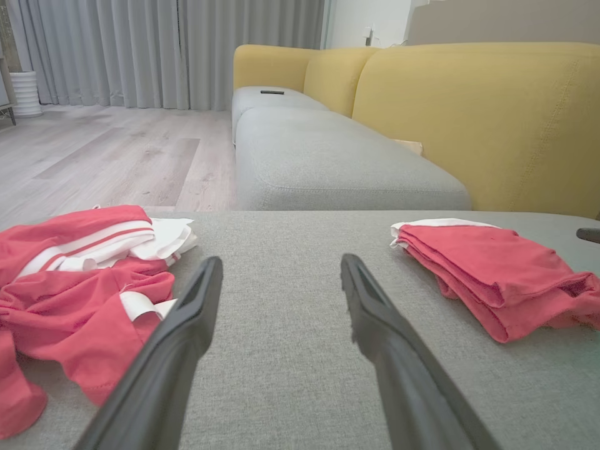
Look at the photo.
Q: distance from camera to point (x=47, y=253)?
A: Roughly 23.4 cm from the viewpoint.
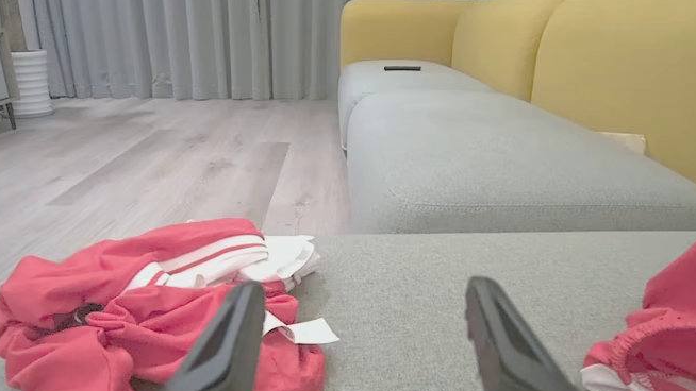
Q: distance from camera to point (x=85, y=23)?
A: Roughly 377.5 cm from the viewpoint.
